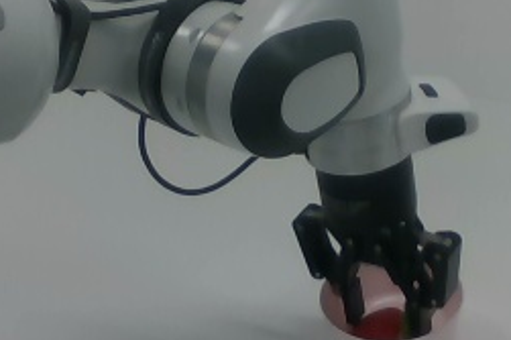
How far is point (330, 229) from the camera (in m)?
0.98
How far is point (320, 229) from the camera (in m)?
1.00
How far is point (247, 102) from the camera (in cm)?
78.8
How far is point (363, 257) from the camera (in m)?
0.98
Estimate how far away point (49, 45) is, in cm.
66.2
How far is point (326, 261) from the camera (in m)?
1.03
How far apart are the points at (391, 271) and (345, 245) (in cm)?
4.2
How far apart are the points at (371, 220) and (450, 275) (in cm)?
8.5
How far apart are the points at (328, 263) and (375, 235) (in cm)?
7.6
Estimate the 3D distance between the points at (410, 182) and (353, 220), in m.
0.05
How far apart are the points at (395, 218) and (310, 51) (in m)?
0.19
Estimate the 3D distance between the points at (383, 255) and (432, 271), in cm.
3.9
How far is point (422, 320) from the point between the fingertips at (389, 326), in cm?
4.3
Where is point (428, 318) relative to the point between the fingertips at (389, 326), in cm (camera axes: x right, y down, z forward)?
2.7, -1.2, -3.6
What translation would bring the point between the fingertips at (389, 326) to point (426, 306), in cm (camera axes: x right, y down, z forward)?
2.4, -2.4, -4.7
